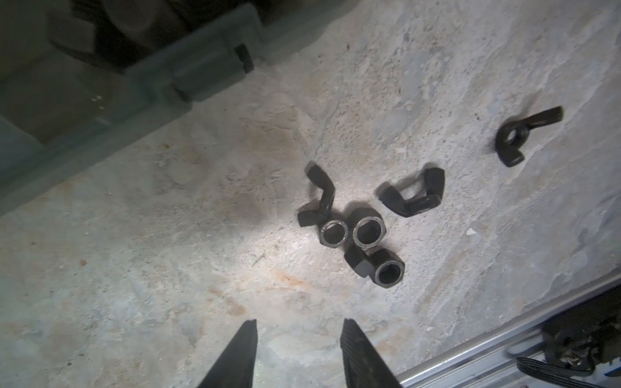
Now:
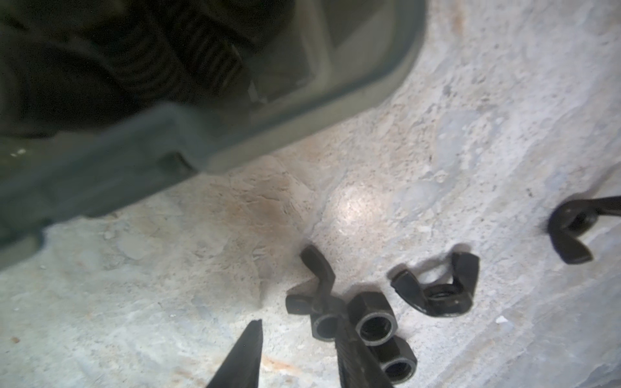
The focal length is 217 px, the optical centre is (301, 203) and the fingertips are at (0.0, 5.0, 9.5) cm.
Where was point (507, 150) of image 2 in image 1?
[456, 82]
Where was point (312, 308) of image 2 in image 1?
[319, 216]
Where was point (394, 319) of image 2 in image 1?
[382, 222]
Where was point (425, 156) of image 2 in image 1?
[396, 89]
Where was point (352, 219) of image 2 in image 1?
[345, 144]
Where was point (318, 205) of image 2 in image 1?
[319, 133]
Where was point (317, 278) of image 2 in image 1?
[321, 192]
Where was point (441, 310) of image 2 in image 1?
[417, 208]
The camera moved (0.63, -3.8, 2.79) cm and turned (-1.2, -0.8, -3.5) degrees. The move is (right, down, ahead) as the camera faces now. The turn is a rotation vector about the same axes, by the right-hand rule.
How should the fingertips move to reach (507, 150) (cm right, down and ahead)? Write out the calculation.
Same point in image 1: (456, 82)
Lens distortion: small, but non-square pixels can throw off triangulation
Depth ≈ 8.5 cm
Right of the camera = (x − centre x) × depth ÷ focal length = (507 − 301) × 8.5 ÷ 217 = 8.1 cm
Down from the camera = (y − centre y) × depth ÷ focal length = (150 − 203) × 8.5 ÷ 217 = -2.1 cm
From the fingertips = (right, down, depth) − fingertips = (8.1, -2.1, 8.5) − (0.0, 5.0, 9.5) = (8.1, -7.1, -1.0) cm
If I closed now, would that point be between the fingertips? no
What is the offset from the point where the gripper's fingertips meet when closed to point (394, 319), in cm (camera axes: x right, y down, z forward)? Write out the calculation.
Same point in image 1: (382, 222)
Lens distortion: small
Without the rotation = (382, 222) rotated by (1.2, 0.8, 3.5) degrees = (384, 223)
Parallax in y = 223 − 319 = -96 px
Pixels from centre = 223 − 203 = 20 px
Depth = (focal length × move down − pixels from centre × move ahead) ÷ parallax = (217 × (-3.8) − 20 × 2.79) ÷ (-96) = (-824.6 − 55.8) ÷ (-96) = -880.4 ÷ (-96) = 9.2 cm
Right of the camera ≈ 3.9 cm
Down from the camera ≈ 4.6 cm
From the fingertips = (right, down, depth) − fingertips = (3.9, 4.6, 9.2) − (0.0, 5.0, 9.5) = (3.9, -0.4, -0.3) cm
If I closed now, would that point be between the fingertips? maybe
